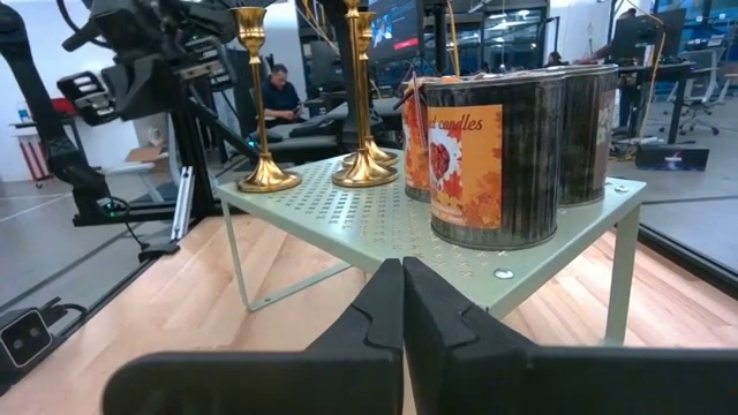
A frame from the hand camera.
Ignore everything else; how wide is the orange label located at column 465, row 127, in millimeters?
36 mm
